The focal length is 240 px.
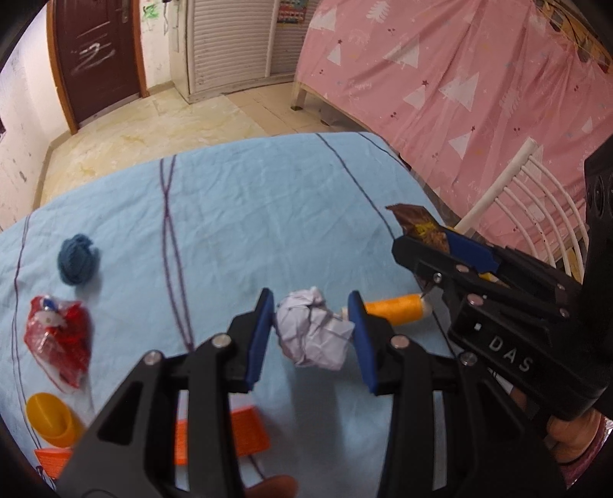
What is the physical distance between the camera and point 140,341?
0.356 ft

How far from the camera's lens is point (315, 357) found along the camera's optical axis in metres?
0.10

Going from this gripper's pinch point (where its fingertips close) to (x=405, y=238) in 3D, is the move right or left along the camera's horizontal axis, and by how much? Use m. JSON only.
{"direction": "right", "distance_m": 0.055}

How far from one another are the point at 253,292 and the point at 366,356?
8.7 centimetres

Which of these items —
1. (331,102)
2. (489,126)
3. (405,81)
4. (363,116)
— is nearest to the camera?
(489,126)

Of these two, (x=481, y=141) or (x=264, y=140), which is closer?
(x=264, y=140)

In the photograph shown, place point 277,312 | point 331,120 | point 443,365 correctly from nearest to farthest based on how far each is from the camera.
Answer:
point 443,365
point 277,312
point 331,120

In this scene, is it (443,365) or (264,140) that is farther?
(264,140)

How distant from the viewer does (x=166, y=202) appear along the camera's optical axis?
6.42 inches

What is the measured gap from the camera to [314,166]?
21.3cm

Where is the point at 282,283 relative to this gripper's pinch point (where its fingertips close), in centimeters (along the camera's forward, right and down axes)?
(2.0, -1.8, -0.8)

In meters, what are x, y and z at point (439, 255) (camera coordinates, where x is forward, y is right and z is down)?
(0.109, 0.066, 0.007)

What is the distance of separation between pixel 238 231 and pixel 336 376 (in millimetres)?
117

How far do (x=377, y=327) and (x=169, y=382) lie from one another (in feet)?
0.28

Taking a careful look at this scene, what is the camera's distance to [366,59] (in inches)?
40.52

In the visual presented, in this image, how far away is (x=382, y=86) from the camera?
1073mm

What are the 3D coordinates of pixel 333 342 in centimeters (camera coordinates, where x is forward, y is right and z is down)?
(9.7, 1.0, 4.4)

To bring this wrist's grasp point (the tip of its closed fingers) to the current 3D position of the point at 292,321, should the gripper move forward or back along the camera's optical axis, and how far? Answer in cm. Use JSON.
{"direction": "back", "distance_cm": 3.2}

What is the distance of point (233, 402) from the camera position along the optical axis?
0.10 m

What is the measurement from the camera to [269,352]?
126mm

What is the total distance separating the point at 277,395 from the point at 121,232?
162mm

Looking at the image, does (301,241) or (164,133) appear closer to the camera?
(301,241)

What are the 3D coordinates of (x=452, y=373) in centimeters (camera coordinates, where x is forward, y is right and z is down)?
(6.4, 5.1, 4.8)

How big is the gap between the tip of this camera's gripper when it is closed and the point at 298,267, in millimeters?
33

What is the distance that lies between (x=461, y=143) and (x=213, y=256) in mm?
1210

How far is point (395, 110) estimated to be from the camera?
1092 mm

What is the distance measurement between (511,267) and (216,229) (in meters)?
0.21
